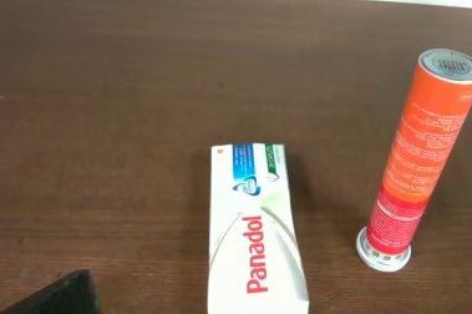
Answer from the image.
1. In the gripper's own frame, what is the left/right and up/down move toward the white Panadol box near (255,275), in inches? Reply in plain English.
The in-plane displacement from the gripper axis to the white Panadol box near (255,275) amounts to 0.8 in left and 3.1 in down.
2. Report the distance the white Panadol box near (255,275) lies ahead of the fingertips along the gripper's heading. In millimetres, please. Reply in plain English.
Moving straight along its axis, the tool tip reaches the level of the white Panadol box near (255,275) after 88 mm.
